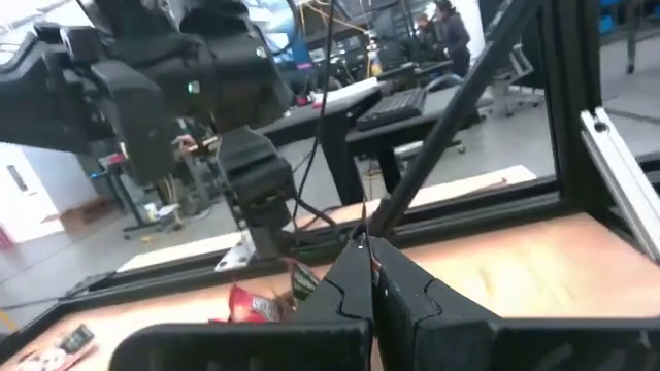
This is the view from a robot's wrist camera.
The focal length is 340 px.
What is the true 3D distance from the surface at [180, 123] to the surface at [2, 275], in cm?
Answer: 573.1 cm
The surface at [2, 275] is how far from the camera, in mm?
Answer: 4145 mm
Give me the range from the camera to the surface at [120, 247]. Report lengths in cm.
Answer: 397.2 cm
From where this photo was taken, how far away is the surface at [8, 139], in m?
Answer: 0.180 m
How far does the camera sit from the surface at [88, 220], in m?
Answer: 5.293 m
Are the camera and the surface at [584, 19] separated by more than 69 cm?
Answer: No
